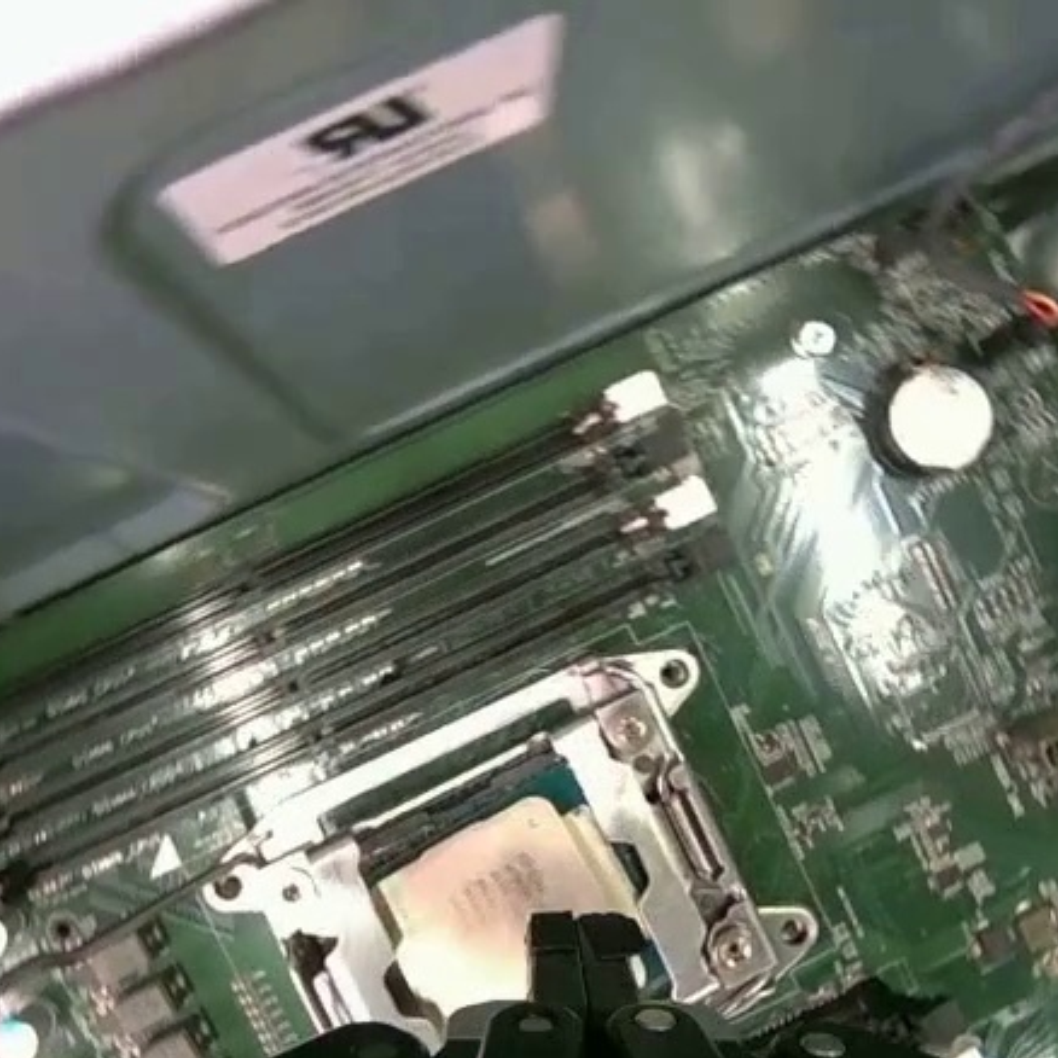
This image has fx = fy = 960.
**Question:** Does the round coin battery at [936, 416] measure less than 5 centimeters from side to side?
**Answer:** yes

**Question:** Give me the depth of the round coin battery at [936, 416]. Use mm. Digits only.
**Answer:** 180

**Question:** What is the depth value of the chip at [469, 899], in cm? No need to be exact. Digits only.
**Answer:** 18

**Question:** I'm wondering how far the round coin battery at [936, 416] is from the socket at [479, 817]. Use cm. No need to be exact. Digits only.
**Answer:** 11

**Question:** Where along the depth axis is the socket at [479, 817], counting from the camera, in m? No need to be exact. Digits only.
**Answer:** 0.18

